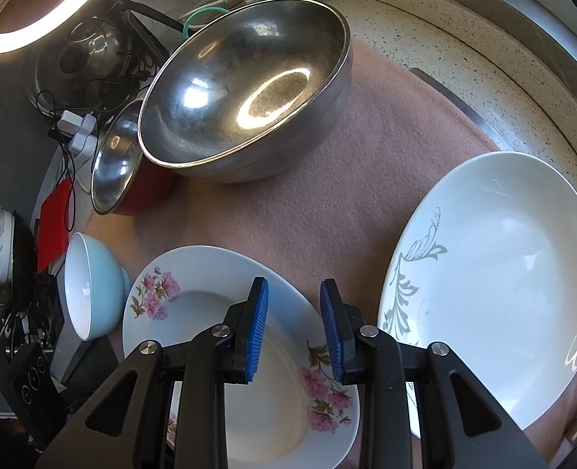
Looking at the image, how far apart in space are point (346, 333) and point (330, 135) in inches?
5.12

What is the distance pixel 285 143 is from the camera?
4.00 inches

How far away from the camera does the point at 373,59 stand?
15.3cm

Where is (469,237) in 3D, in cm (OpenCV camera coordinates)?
(10.7, 0.3, 11.4)

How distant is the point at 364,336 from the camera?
7.5 cm

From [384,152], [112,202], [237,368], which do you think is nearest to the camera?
[237,368]

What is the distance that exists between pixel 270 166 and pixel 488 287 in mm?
148

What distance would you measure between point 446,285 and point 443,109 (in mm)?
123

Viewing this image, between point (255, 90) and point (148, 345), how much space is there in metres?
0.17

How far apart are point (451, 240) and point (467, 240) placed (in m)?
0.01

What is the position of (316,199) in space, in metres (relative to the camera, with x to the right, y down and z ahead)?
(0.018, -0.022, 0.151)

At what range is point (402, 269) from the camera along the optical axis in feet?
0.35

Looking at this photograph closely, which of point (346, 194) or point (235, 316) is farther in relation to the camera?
point (346, 194)

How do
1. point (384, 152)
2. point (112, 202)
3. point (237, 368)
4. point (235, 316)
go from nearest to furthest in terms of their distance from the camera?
point (237, 368) → point (235, 316) → point (384, 152) → point (112, 202)

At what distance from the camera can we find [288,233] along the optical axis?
154 millimetres

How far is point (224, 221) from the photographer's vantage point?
173 millimetres

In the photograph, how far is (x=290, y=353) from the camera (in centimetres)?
11.8

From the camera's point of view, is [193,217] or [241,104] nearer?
[241,104]

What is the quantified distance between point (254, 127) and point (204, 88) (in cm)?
5.5

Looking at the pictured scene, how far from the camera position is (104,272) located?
166 mm

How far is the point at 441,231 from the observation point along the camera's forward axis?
114 millimetres

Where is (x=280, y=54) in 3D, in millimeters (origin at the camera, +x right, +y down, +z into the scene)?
(-6, -125, 134)

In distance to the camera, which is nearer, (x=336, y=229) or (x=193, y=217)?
(x=336, y=229)
